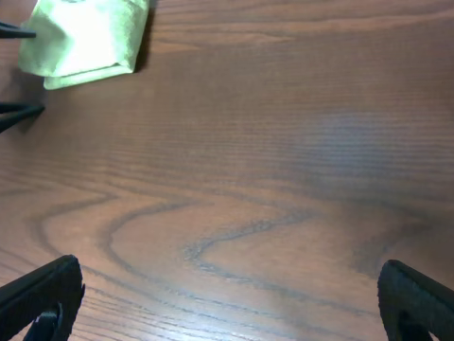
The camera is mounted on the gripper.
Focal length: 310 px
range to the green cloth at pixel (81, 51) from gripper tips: 35.9 centimeters.
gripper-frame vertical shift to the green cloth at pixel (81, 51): 4.8 centimeters up.
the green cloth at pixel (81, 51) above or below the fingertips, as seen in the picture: Above.
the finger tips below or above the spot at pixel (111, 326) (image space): Above.
